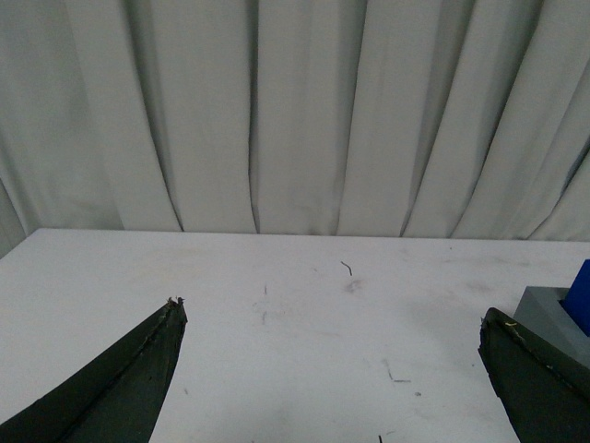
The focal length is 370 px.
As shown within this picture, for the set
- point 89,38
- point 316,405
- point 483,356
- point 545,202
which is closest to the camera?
point 483,356

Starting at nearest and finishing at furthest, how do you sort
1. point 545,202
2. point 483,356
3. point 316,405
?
point 483,356 < point 316,405 < point 545,202

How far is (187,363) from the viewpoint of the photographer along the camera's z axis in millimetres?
394

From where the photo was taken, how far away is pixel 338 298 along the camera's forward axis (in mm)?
491

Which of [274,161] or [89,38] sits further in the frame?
[274,161]

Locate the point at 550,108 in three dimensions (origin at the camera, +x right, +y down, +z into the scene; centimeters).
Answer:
(33.0, -15.3, 47.0)

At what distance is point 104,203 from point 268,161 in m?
0.282

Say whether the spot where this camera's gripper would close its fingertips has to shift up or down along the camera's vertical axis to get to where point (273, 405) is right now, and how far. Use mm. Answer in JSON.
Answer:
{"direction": "down", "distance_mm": 153}

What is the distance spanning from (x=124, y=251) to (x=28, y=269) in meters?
0.131

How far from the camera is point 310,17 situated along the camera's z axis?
0.414m

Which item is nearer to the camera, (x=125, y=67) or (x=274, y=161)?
(x=125, y=67)

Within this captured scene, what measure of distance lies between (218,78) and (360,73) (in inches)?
6.89

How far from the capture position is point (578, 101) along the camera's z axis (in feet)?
1.557

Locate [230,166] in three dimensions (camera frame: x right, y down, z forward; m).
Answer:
(-0.092, -0.086, 0.527)

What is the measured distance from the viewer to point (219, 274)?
52.5 centimetres

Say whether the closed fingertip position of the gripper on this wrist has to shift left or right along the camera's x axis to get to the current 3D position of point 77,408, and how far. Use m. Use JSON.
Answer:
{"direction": "left", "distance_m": 0.046}

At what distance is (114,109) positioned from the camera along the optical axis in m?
0.473

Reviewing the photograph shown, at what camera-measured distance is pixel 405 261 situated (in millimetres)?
566

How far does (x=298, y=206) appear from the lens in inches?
22.74

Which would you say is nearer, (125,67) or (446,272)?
(125,67)

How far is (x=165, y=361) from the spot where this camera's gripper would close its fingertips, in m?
0.044

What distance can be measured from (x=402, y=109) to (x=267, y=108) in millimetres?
175

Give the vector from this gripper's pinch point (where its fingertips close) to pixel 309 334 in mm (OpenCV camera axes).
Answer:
(8, 106, 334)

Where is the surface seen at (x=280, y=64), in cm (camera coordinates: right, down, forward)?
(-1.7, -19.6, 44.3)

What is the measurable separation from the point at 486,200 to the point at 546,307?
0.227 metres

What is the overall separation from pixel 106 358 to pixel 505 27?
0.525 meters

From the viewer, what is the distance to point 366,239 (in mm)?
612
